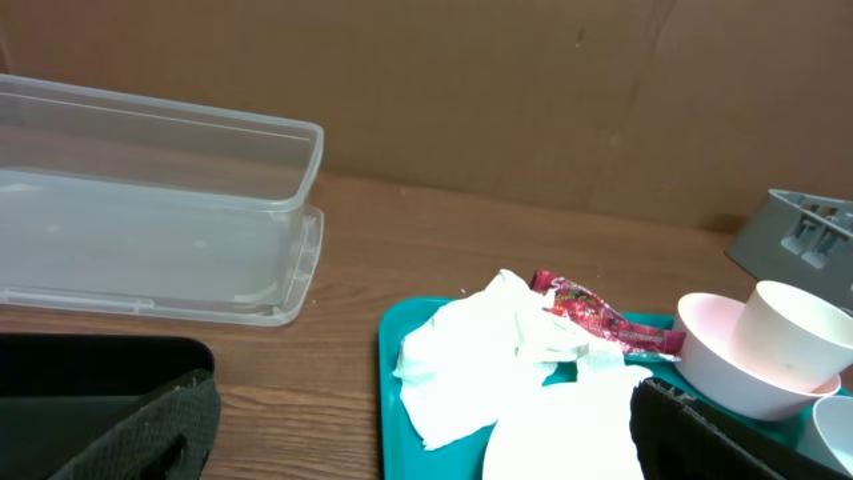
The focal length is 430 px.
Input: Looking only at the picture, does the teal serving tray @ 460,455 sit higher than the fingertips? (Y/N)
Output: N.
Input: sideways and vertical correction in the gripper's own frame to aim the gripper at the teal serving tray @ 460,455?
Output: The in-plane displacement from the gripper axis to the teal serving tray @ 460,455 amounts to 2.0 cm right and 16.5 cm down.
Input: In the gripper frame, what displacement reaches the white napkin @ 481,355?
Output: Using the gripper's own axes, the move from the fingertips to the white napkin @ 481,355 is 4.0 cm right, 14.5 cm down and 18.1 cm forward.
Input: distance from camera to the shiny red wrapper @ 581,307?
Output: About 37.3 cm.
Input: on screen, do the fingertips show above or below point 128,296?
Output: The fingertips appear below point 128,296 in the photo.
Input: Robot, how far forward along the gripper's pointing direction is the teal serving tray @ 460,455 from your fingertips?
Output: Close to 11.2 cm.
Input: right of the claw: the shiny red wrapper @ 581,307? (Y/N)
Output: Y
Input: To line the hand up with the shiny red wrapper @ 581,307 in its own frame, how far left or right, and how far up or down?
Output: The sideways and vertical offset from the gripper's axis to the shiny red wrapper @ 581,307 is 13.2 cm right and 14.3 cm down.
